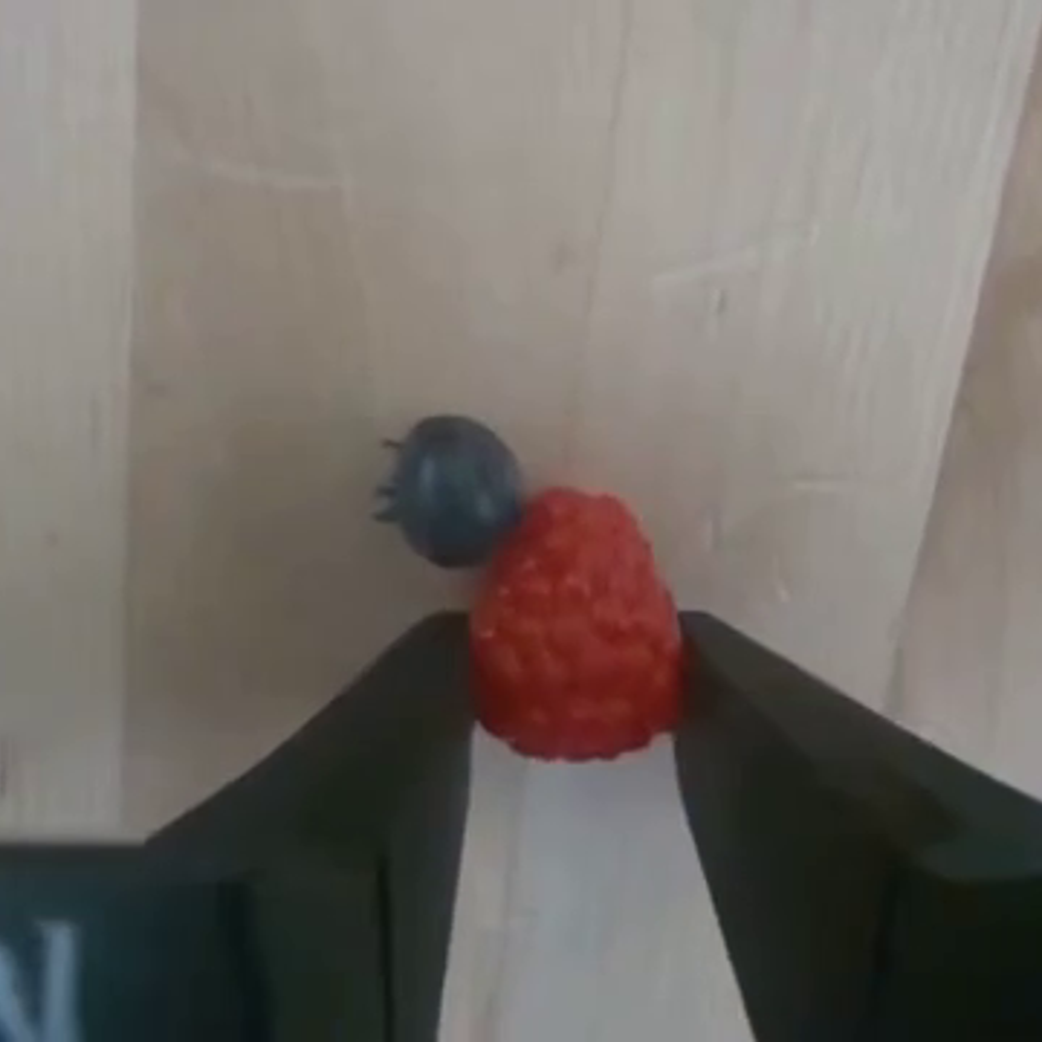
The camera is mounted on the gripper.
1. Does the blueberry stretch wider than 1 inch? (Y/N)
N.
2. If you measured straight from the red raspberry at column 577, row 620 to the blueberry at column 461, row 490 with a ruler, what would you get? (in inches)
0.7
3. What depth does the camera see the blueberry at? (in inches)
3.7
